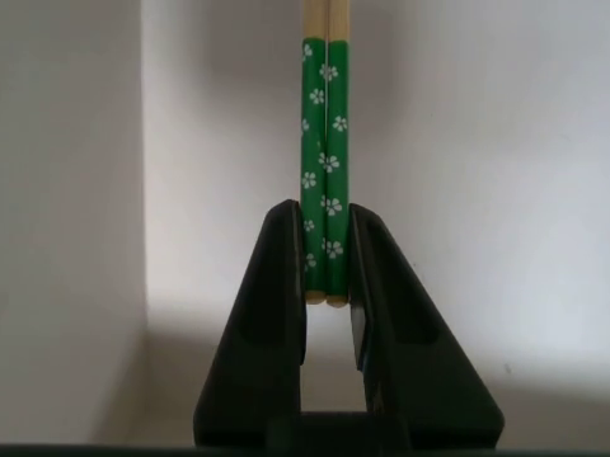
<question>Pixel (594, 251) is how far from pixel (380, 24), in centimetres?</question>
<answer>15 cm</answer>
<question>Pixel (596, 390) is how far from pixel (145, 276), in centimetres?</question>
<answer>25 cm</answer>
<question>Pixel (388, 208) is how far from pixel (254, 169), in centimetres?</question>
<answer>7 cm</answer>
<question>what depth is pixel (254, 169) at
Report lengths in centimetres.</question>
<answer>20 cm</answer>
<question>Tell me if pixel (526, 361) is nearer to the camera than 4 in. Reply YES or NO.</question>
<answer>NO</answer>
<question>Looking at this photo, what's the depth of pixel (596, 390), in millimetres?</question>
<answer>221 mm</answer>
